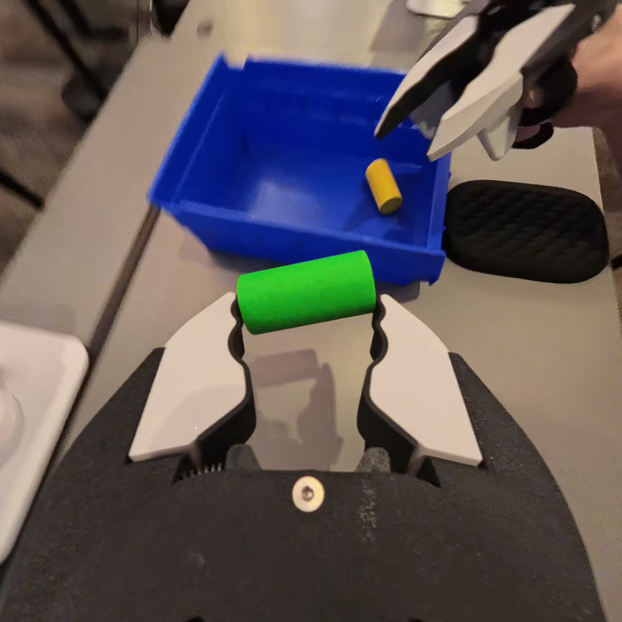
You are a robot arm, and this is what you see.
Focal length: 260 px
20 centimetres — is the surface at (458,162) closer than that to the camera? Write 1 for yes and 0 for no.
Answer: 0
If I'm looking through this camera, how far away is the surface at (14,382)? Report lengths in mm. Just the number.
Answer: 303
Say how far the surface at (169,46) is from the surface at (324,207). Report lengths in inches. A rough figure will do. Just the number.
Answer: 18
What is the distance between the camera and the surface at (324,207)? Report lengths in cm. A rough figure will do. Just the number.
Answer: 35
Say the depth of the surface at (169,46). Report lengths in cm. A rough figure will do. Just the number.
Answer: 48
